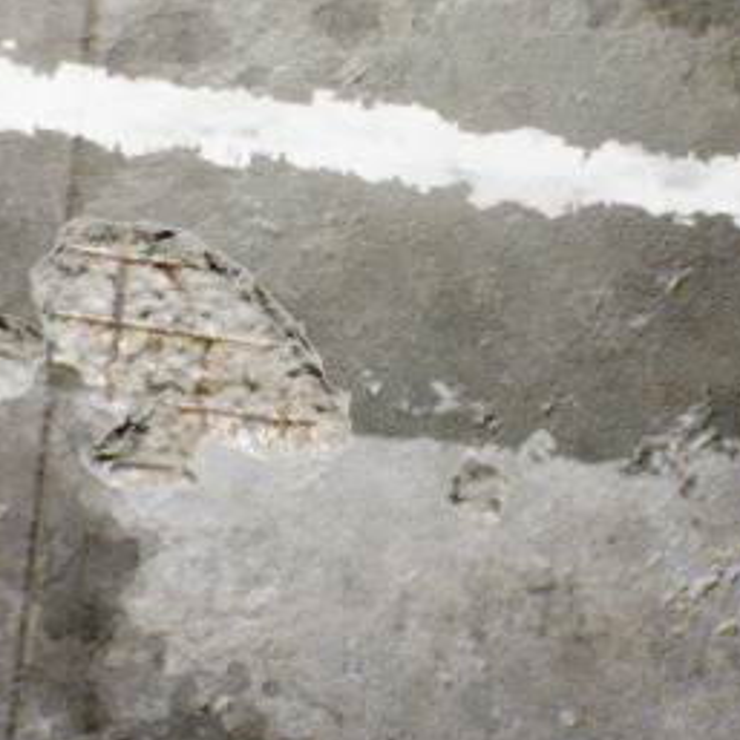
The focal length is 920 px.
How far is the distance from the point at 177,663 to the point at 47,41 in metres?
1.15

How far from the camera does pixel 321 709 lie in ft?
6.17

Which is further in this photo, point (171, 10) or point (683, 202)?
point (683, 202)

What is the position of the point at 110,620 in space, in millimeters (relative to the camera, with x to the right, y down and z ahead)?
(-472, 430, 1811)

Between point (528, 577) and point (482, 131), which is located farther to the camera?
point (528, 577)

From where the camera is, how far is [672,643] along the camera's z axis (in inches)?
74.0

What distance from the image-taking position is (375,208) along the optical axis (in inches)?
62.9

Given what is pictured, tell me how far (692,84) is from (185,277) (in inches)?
37.4

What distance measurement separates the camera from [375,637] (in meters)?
1.85

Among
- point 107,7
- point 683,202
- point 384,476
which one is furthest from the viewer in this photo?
point 384,476

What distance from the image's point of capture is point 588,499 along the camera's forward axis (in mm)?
1789

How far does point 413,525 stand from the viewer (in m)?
1.79

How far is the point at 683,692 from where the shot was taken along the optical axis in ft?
6.26

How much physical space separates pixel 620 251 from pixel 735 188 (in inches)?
9.1

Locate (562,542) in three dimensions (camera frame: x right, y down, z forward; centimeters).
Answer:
(36, 30, 181)

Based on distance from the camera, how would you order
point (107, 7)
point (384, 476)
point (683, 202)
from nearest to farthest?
point (107, 7), point (683, 202), point (384, 476)

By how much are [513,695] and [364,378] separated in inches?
26.4

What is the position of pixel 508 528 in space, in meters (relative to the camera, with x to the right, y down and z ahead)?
(0.25, 0.27, 1.80)

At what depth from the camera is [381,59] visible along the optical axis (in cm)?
150

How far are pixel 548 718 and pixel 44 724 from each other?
932mm

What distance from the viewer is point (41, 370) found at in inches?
65.6

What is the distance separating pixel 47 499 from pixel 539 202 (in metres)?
1.03

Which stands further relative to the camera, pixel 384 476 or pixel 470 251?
pixel 384 476
